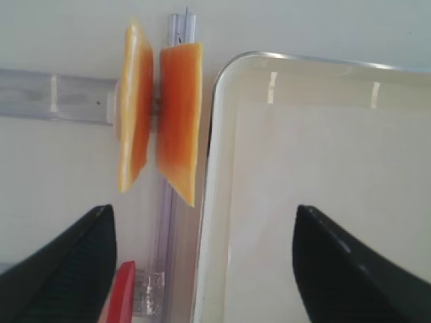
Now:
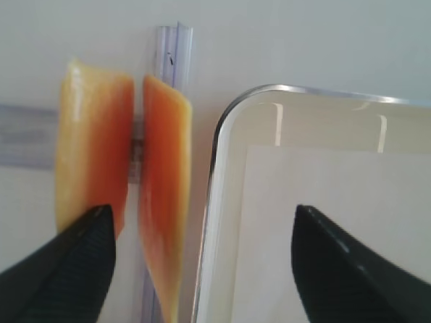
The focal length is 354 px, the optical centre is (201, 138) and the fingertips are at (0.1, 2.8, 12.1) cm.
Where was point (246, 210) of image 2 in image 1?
[240, 154]
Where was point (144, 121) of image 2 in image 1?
[161, 83]
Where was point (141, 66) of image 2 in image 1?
[158, 43]
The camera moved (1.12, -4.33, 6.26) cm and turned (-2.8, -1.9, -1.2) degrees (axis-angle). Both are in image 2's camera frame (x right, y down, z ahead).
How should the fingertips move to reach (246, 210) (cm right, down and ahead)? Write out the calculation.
Match in image 1: (240, 154)
Lens distortion: small
With the camera's turn undone = (240, 154) rotated by (2.8, 1.9, 1.2) degrees = (252, 138)
Shift in y = 138 − 210 = -72 px
Pixels from centre = 138 − 138 = 0 px
Depth = (focal length × move down − pixels from centre × move ahead) ÷ shift = (354 × (-4.33) − 0 × 6.26) ÷ (-72) = (-1532.82 − 0) ÷ (-72) = -1532.82 ÷ (-72) = 21.3 cm
Right of the camera = (x − centre x) × depth ÷ focal length = (246 − 201) × 21.3 ÷ 354 = 2.7 cm
Down from the camera = (y − centre y) × depth ÷ focal length = (210 − 138) × 21.3 ÷ 354 = 4.3 cm
Offset = (right, down, depth) − fingertips = (2.7, 4.3, 21.3) − (0.1, 2.8, 12.1) = (2.6, 1.5, 9.2) cm
Between the fingers? no
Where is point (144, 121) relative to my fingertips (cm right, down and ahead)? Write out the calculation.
Match in image 1: (161, 83)
Lens distortion: small
With the camera's turn undone = (161, 83) rotated by (2.8, 1.9, 1.2) degrees = (174, 65)
Shift in y = 65 − 121 = -56 px
Pixels from centre = 65 − 138 = -73 px
Depth = (focal length × move down − pixels from centre × move ahead) ÷ shift = (354 × (-4.33) − (-73) × 6.26) ÷ (-56) = (-1532.82 − (-456.98)) ÷ (-56) = -1075.84 ÷ (-56) = 19.2 cm
Right of the camera = (x − centre x) × depth ÷ focal length = (144 − 201) × 19.2 ÷ 354 = -3.1 cm
Down from the camera = (y − centre y) × depth ÷ focal length = (121 − 138) × 19.2 ÷ 354 = -0.9 cm
Offset = (right, down, depth) − fingertips = (-3.1, -0.9, 19.2) − (0.1, 2.8, 12.1) = (-3.2, -3.7, 7.1) cm
Between the fingers? no
